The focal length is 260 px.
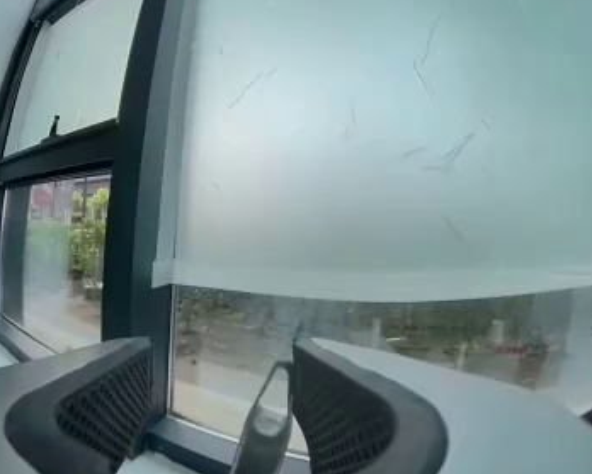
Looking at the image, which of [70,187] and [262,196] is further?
[70,187]

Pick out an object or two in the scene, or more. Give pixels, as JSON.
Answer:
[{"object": "broom handle", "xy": [250, 462]}]

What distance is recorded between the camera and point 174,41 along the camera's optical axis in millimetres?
468

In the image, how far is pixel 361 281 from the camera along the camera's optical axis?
0.466m

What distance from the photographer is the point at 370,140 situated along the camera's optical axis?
1.530ft

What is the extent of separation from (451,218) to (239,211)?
38.9 cm

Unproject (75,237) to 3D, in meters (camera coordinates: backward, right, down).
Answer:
(-0.552, -0.609, 0.013)

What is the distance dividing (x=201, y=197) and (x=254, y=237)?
145 mm

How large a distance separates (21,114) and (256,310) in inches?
48.68

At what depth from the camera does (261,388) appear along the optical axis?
0.485 m

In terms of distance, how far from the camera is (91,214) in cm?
54.1

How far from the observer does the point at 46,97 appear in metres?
0.576

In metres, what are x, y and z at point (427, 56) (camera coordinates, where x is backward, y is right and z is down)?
(-0.450, 0.287, -0.346)

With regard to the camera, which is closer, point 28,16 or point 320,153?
point 320,153

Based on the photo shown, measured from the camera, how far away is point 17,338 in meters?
0.540

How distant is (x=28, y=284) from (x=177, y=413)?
72.6 centimetres

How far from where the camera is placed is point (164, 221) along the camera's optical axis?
1.568 ft
